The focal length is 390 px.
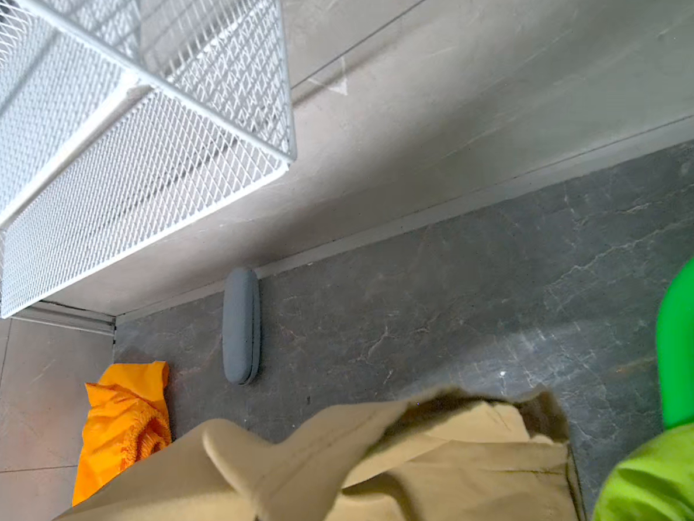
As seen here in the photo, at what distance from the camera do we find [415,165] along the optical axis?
0.41 metres

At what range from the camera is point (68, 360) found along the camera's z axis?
73.8cm

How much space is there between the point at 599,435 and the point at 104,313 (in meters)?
0.87

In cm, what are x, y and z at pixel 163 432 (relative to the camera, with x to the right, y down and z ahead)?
(-29.8, 26.2, 58.1)

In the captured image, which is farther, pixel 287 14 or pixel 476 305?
pixel 476 305

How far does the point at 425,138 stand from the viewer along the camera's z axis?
1.248 feet

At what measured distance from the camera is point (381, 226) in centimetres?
50.0

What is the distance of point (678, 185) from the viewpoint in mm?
370

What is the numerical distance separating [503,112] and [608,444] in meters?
0.26

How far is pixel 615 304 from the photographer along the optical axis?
0.36 m

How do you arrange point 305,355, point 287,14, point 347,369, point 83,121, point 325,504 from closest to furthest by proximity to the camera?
1. point 325,504
2. point 83,121
3. point 287,14
4. point 347,369
5. point 305,355

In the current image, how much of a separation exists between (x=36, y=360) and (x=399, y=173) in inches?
30.27

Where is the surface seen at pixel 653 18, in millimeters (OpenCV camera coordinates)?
(192, -143, 302)

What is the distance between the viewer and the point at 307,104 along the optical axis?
0.33 m

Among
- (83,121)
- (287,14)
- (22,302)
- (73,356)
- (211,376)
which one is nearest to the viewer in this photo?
(83,121)

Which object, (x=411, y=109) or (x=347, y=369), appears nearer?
(x=411, y=109)

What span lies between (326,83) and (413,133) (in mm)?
98

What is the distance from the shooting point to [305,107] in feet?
1.08

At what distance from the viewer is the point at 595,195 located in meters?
0.40

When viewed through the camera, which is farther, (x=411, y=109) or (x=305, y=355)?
(x=305, y=355)

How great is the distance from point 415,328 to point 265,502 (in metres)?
0.38

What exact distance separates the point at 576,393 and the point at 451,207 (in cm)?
20.4

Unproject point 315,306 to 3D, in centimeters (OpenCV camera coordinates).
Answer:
(-4.5, 5.9, 51.7)
